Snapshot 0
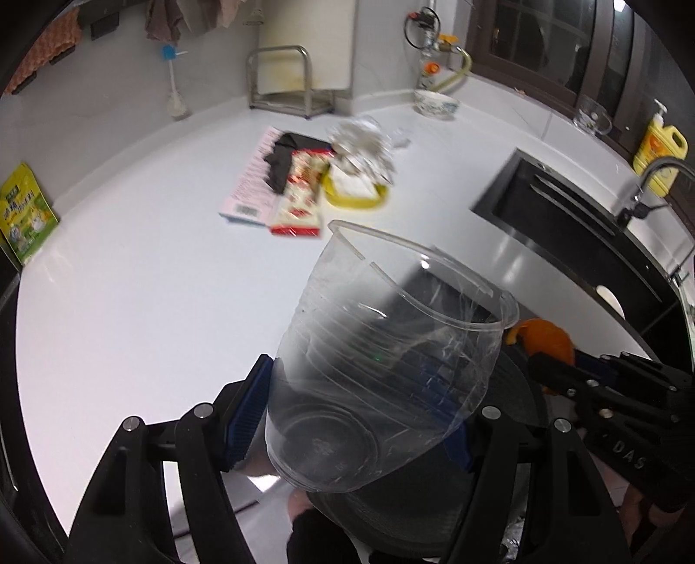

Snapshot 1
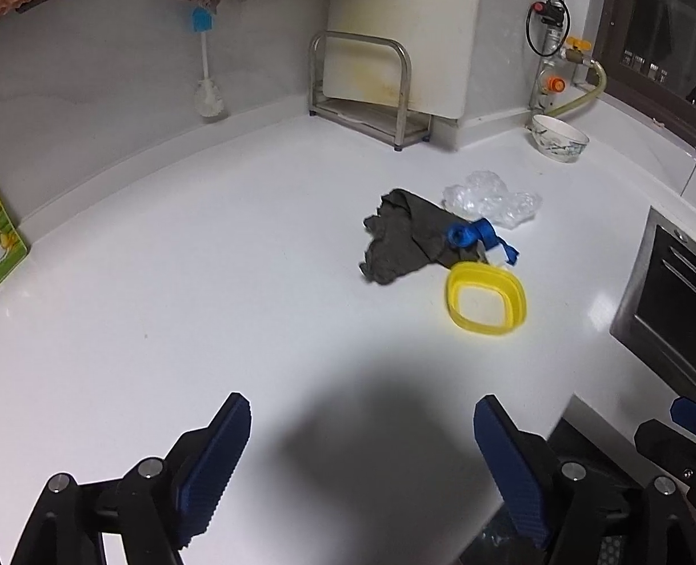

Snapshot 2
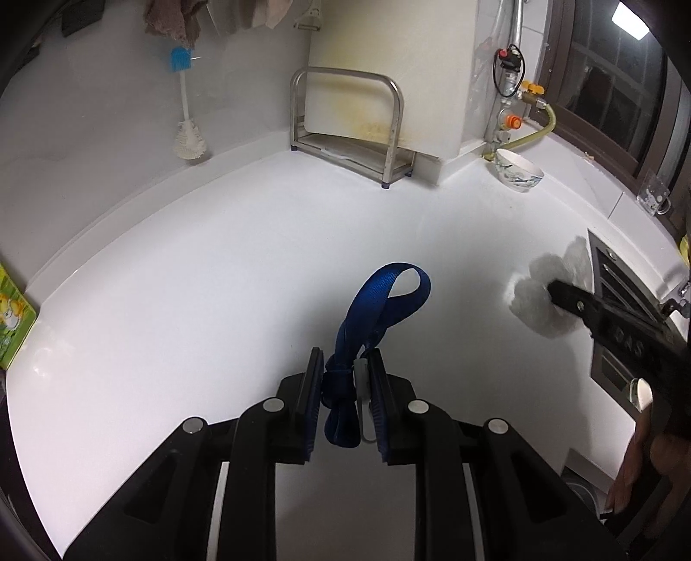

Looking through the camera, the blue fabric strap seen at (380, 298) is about 11.7 cm away.
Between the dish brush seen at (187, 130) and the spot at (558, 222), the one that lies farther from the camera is the spot at (558, 222).
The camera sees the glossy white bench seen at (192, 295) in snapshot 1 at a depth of 29.5 cm.
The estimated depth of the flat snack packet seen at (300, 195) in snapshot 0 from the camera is 23.8 cm.
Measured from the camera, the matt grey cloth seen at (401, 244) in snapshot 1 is 30.6 cm away.
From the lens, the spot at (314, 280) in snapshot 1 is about 31.1 cm away.
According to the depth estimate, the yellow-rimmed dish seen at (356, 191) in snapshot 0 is 25.8 cm from the camera.
